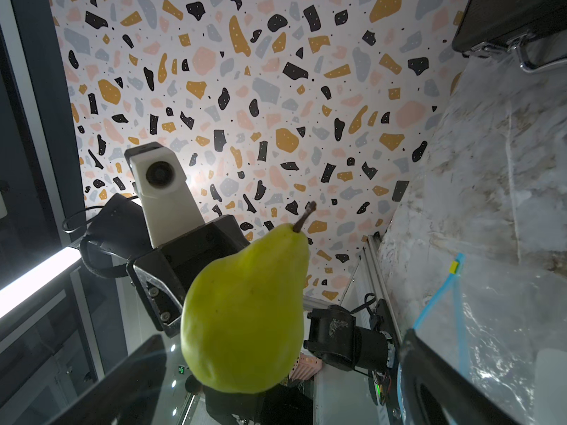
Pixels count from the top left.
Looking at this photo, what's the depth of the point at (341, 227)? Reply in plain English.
Relative to the camera, the point at (341, 227) sits at a depth of 70 centimetres.

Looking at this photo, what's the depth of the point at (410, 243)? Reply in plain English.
Relative to the camera, the point at (410, 243) sits at a depth of 47 centimetres.

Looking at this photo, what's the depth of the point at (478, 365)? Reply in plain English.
Relative to the camera, the point at (478, 365) sits at a depth of 27 centimetres.

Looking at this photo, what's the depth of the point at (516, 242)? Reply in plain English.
Relative to the camera, the point at (516, 242) sits at a depth of 26 centimetres.

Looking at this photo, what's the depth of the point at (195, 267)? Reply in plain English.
Relative to the camera, the point at (195, 267) sits at a depth of 21 centimetres.

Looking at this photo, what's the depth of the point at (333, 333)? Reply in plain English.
Relative to the camera, the point at (333, 333) sits at a depth of 40 centimetres.

